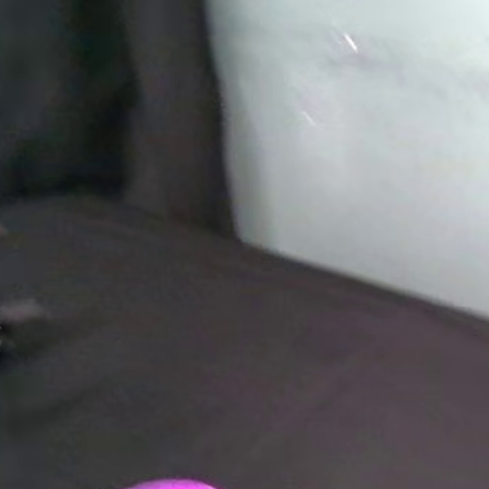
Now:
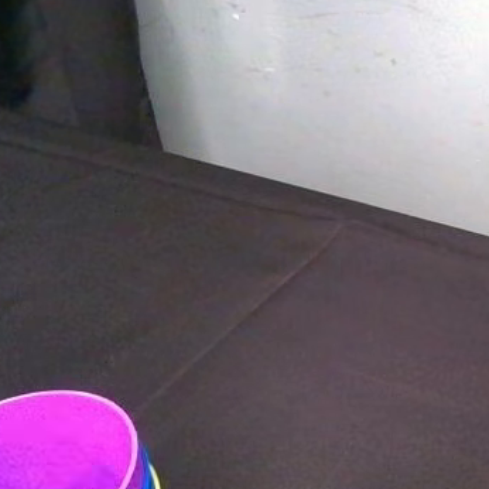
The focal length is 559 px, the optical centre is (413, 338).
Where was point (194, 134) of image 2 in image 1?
[263, 218]
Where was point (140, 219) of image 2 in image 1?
[221, 307]
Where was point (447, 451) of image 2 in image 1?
out of view
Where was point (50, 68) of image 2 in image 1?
[146, 165]
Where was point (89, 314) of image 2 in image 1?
[177, 395]
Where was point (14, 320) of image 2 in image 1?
[114, 398]
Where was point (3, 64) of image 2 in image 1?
[109, 162]
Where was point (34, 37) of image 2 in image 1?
[137, 140]
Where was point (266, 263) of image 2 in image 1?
[332, 352]
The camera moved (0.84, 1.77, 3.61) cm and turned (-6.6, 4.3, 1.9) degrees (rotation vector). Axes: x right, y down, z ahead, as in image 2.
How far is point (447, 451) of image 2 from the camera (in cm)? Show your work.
In image 1: out of view, so can't triangulate
Estimated depth ≈ 29.2 cm
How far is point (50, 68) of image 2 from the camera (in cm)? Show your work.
In image 1: (146, 165)
Lens distortion: too large to triangulate
Estimated depth ≈ 73.0 cm
